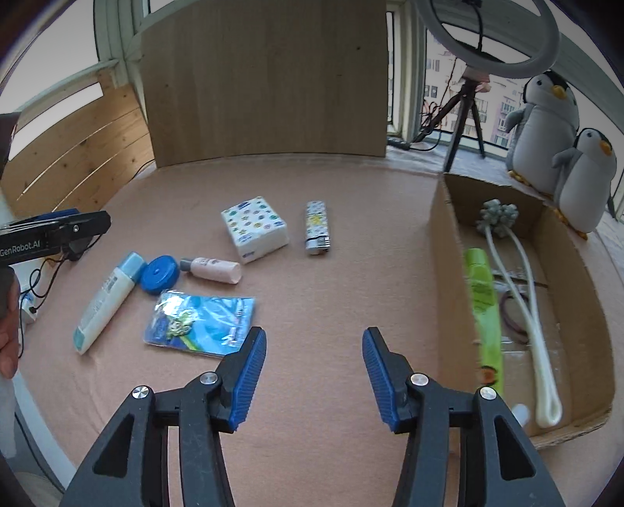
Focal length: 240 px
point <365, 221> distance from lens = 10.6 inches
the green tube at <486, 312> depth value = 6.2 inches
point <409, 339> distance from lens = 6.9 inches
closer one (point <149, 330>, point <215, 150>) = Point <149, 330>
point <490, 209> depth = 8.1 inches
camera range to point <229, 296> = 8.6 inches
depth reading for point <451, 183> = 8.8 inches
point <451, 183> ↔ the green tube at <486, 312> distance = 5.8 inches
